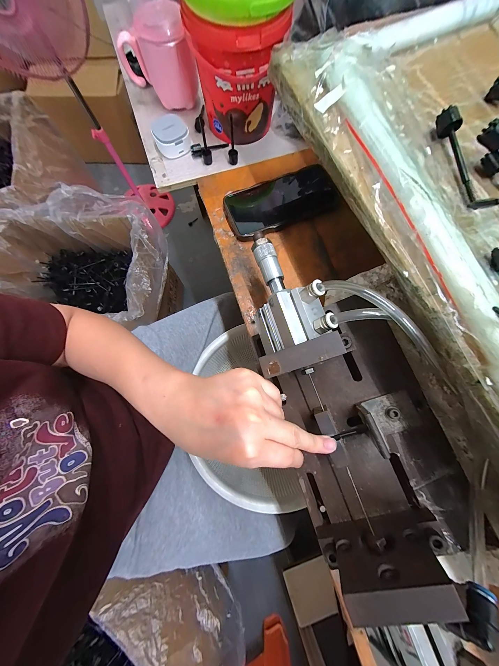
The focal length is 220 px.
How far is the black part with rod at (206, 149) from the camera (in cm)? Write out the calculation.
Edge pixels: (201, 109), (210, 165)
Physical size ≈ 9.3 cm
Size in the image = √((210 - 201)² + (165 - 109)²) = 57 px
Depth = focal length × physical size / size in the image = 220 × 9.3 / 57 = 35.9 cm
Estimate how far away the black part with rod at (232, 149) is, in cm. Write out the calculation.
Edge pixels: (231, 114), (231, 165)
Physical size ≈ 7.8 cm
Size in the image = 165 - 114 = 51 px
Depth = focal length × physical size / size in the image = 220 × 7.8 / 51 = 33.6 cm
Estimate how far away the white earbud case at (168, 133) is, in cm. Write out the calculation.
Edge pixels: (163, 115), (179, 157)
Physical size ≈ 7.3 cm
Size in the image = √((179 - 163)² + (157 - 115)²) = 45 px
Depth = focal length × physical size / size in the image = 220 × 7.3 / 45 = 35.7 cm
